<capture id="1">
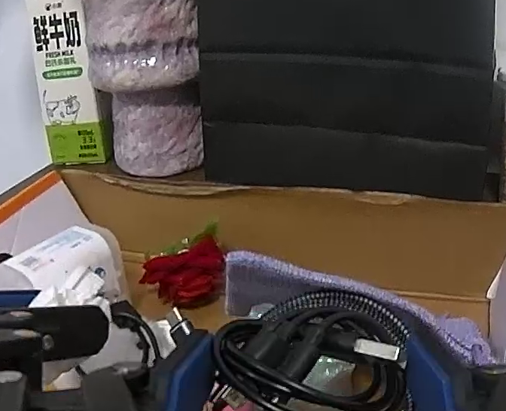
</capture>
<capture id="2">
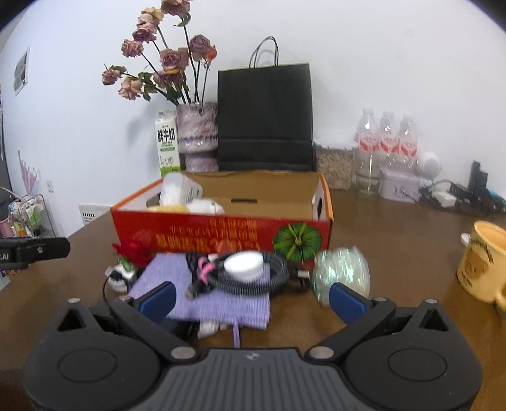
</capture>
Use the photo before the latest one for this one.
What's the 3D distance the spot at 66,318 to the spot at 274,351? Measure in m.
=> 0.079 metres
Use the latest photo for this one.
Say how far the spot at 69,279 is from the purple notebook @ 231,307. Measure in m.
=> 0.278 metres
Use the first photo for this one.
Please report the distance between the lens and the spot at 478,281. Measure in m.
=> 0.328 metres
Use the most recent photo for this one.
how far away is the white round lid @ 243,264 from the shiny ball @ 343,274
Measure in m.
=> 0.099 metres
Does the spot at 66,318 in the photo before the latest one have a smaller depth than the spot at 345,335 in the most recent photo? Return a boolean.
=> false
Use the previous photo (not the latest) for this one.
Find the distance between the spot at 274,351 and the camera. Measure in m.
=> 0.142 metres
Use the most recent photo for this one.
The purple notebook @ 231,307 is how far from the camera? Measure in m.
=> 0.204 metres
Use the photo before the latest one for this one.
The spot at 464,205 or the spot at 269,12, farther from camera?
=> the spot at 269,12
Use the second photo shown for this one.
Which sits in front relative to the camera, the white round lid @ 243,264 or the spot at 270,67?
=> the white round lid @ 243,264
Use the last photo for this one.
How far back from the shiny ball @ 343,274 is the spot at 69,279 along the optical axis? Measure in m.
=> 0.076 metres
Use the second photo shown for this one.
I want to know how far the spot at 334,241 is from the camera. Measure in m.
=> 0.357 metres
